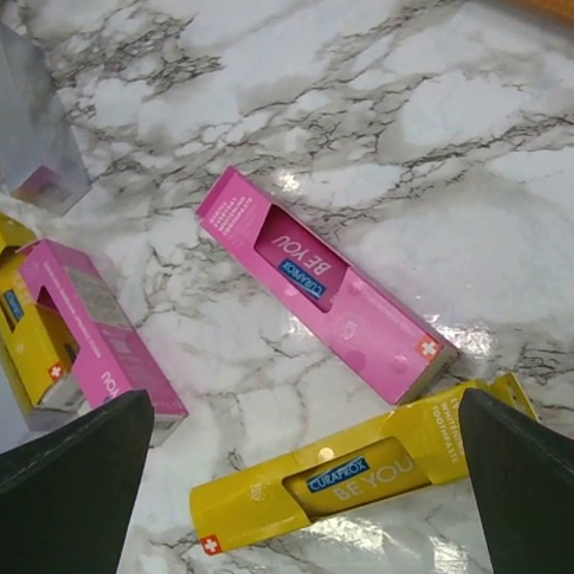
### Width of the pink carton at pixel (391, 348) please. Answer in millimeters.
Around 40mm.

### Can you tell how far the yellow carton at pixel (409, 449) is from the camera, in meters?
Around 0.24m.

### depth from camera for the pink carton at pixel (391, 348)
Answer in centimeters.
Around 25cm.

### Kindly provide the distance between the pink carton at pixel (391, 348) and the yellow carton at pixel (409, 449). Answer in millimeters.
Around 46mm.

